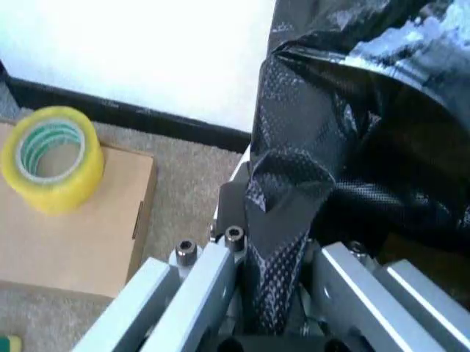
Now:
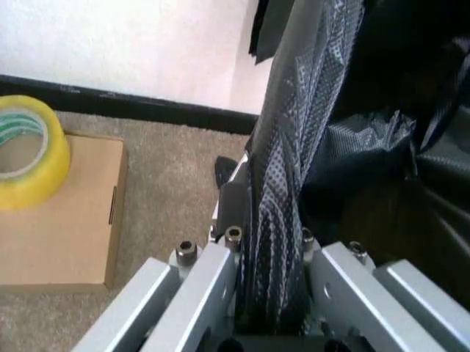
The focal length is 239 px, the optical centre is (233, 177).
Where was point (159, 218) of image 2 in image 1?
[182, 238]
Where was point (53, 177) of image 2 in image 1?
[86, 186]
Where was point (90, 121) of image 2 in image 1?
[126, 135]
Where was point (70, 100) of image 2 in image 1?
[109, 113]
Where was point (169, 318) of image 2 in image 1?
on the gripper
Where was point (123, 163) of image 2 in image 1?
[151, 179]
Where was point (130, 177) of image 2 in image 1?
[157, 193]
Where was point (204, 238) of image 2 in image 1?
hidden
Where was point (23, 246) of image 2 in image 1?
[53, 249]
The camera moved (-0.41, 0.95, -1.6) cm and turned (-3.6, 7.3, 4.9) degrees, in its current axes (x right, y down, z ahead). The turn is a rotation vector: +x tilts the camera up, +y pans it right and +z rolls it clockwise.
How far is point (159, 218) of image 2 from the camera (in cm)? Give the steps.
In image 1: (182, 238)
Lens distortion: small, but non-square pixels can throw off triangulation
Estimated depth ≈ 44.1 cm
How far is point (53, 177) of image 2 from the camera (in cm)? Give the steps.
In image 1: (86, 186)
Lens distortion: small
Without the rotation = (86, 186) rotated by (3.6, -7.3, -4.9) degrees = (41, 186)
Shift in x = 41 − 53 = -12 px
Pixels from centre = 41 − 233 = -192 px
Depth = (focal length × move right − pixels from centre × move ahead) / shift = (239 × (-0.41) − (-192) × (-1.6)) / (-12) = (-97.99 − 307.2) / (-12) = -405.19 / (-12) = 33.8 cm
